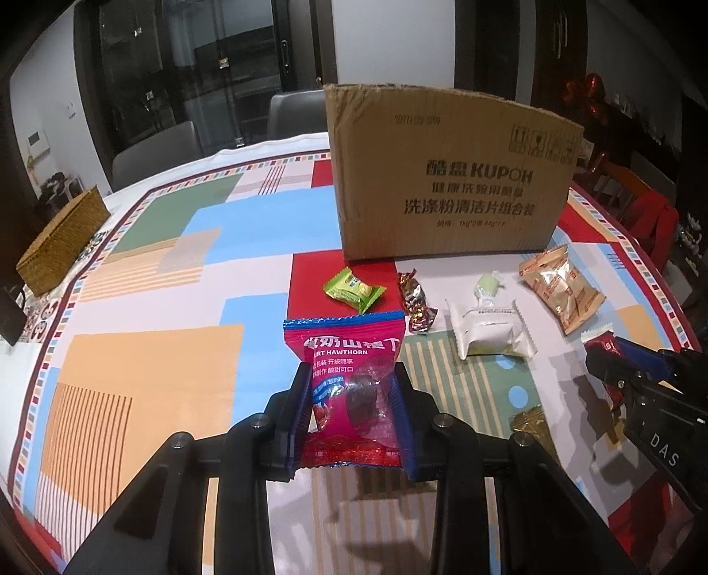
What depth does the camera see the tall cardboard box seen at 447,173 at (centimeters)? Roughly is fine.

18

How far from the camera would you say the foil-wrapped candy seen at 415,300 is (centimeters)? Roughly is fine.

20

How far apart are the patterned tablecloth seen at 146,354 and point 576,240 in real space, point to point (centimeters)? Roughly is fine.

52

Is the white packet seen at 488,328 further away from the camera than the green candy seen at 355,289? Yes or no?

No

Please determine how far apart the pale green sweet seen at 486,283 and point 533,193 are. Give it in centimeters. Roughly is fine.

10

Give the depth of point 386,384 relative to the camera. Give it in centimeters. Roughly is fine.

10

